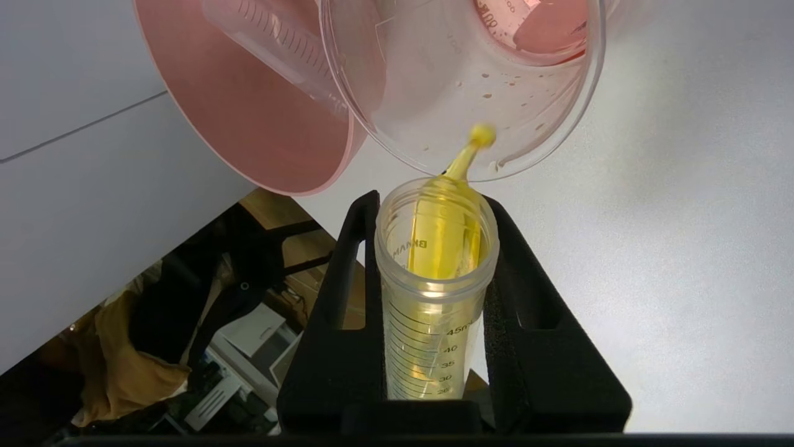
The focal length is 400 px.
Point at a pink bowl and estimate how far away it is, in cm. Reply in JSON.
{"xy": [271, 132], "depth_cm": 27.0}
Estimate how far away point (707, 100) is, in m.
0.17
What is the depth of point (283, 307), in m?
2.62
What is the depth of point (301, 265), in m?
1.81
